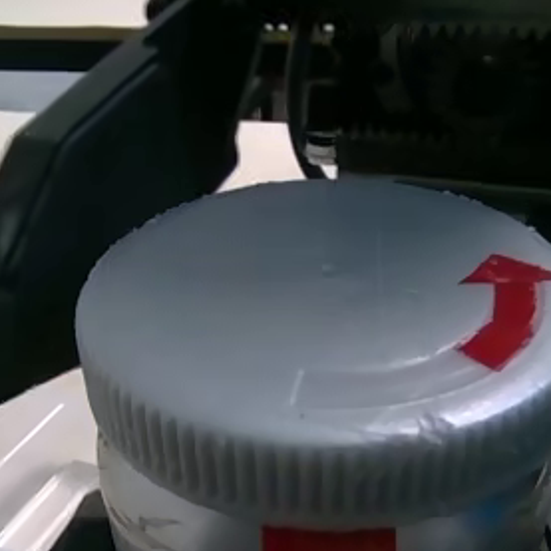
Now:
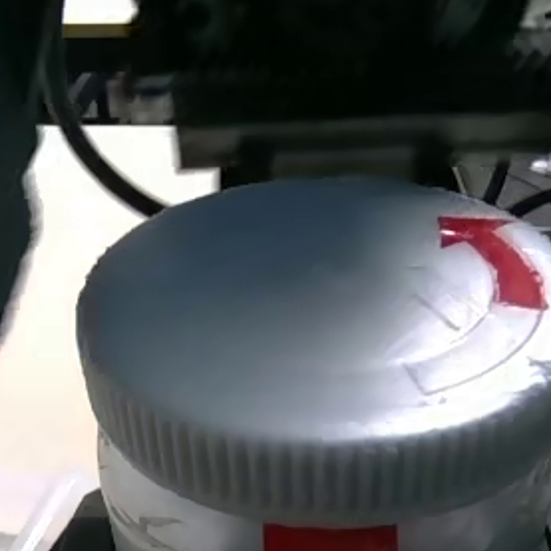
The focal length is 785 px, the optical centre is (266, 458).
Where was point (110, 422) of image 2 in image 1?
on the gripper
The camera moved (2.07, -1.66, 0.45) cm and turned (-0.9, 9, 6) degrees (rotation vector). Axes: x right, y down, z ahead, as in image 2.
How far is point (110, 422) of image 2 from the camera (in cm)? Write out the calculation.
Match in image 1: it moves with the camera, so can't triangulate
Depth by eye ≈ 8.4 cm
